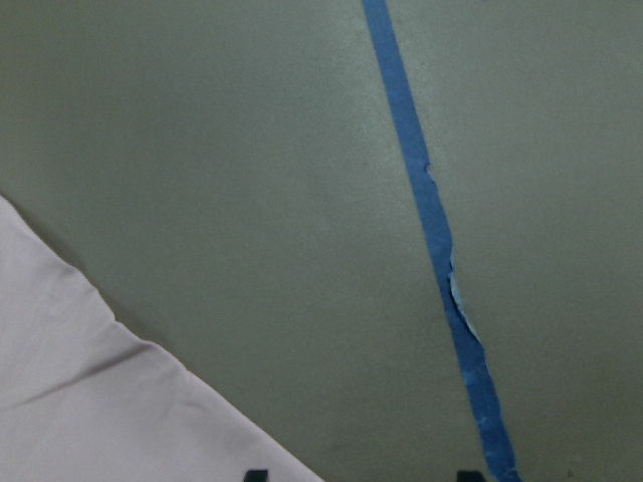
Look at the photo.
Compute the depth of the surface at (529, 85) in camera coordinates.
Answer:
19 centimeters.
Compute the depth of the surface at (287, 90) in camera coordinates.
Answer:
20 centimeters.
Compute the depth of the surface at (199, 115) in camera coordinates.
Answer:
21 centimeters.
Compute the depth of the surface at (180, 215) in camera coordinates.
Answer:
20 centimeters.
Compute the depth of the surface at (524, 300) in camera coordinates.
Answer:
17 centimeters.
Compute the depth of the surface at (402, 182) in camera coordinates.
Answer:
19 centimeters.
